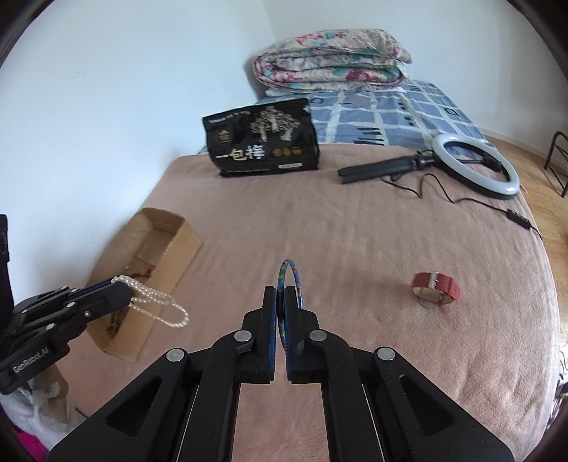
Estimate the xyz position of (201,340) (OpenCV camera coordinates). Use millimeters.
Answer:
(-105, 140, 257)

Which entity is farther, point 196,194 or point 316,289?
point 196,194

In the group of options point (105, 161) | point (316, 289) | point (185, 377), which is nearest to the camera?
point (185, 377)

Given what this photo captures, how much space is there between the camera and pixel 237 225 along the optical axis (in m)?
0.382

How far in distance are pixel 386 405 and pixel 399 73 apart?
3.635 feet

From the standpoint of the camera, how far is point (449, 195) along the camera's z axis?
30.7 cm

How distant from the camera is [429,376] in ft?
0.526

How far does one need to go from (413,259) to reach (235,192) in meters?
0.356

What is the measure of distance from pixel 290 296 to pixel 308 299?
0.541 ft

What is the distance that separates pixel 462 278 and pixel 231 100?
1009 millimetres

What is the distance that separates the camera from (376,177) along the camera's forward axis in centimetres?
37.8

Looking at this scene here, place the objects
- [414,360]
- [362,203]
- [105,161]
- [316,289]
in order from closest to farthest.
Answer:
[414,360]
[316,289]
[362,203]
[105,161]

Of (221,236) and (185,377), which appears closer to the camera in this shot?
(185,377)

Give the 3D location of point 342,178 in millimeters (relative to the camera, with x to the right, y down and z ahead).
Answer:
(120, -109, 398)

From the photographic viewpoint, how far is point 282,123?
382mm

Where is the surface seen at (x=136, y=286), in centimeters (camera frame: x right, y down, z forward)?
(-10.7, 3.8, 13.6)

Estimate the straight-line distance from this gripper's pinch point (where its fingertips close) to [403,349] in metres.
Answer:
0.176

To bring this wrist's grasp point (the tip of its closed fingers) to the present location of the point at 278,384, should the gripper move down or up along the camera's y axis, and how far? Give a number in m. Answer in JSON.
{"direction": "down", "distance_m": 0.129}

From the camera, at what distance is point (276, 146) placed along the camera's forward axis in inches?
16.18

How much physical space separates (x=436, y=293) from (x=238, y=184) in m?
0.422

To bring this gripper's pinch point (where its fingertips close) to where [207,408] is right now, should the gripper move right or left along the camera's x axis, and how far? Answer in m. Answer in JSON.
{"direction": "left", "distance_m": 0.021}

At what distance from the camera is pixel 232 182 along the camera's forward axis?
1.559 feet

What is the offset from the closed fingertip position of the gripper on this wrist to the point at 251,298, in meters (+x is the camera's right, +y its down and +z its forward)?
(-0.038, 0.047, 0.154)

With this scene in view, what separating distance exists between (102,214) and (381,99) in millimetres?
1045

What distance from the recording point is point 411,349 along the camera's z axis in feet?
0.615

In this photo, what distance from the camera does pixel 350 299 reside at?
25.0 centimetres

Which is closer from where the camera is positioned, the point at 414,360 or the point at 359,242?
the point at 414,360
